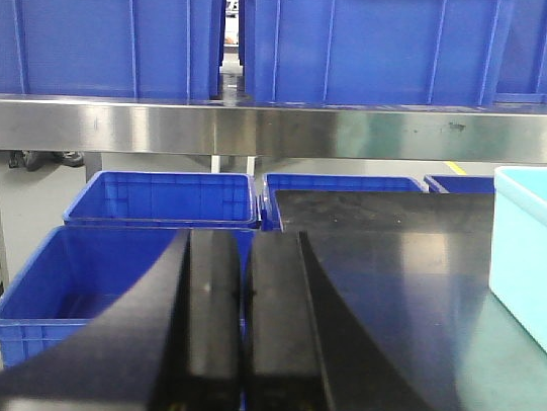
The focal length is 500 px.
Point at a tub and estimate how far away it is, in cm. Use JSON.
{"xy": [528, 265], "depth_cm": 36.2}
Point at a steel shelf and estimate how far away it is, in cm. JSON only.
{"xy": [220, 128], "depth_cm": 59.4}
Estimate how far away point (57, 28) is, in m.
0.603
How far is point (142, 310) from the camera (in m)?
0.084
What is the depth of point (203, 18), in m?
0.606
